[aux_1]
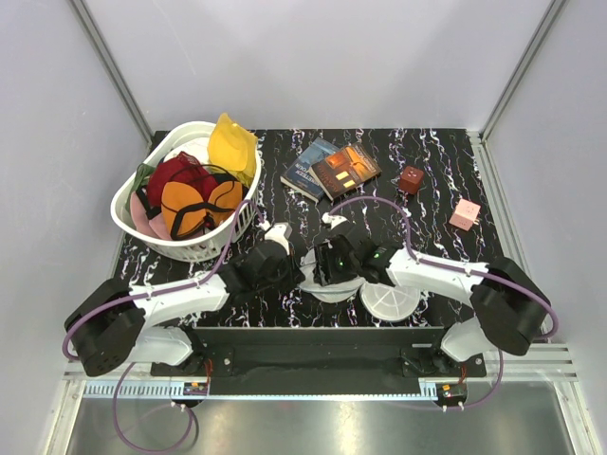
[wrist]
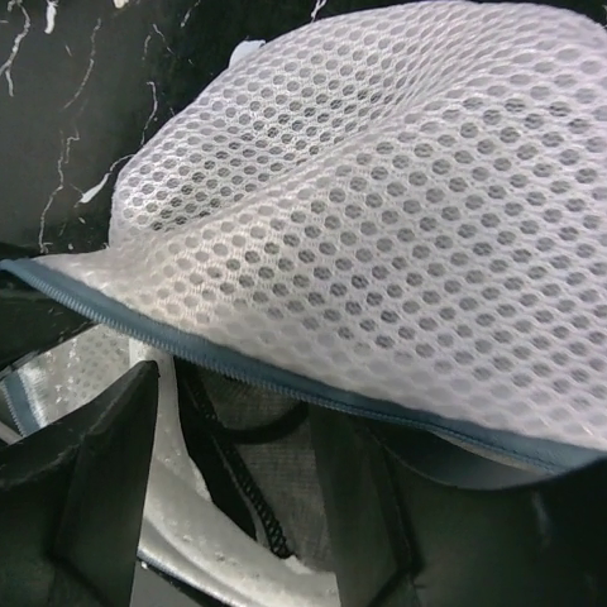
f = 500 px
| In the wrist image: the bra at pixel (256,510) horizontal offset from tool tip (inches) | 0.3 right |
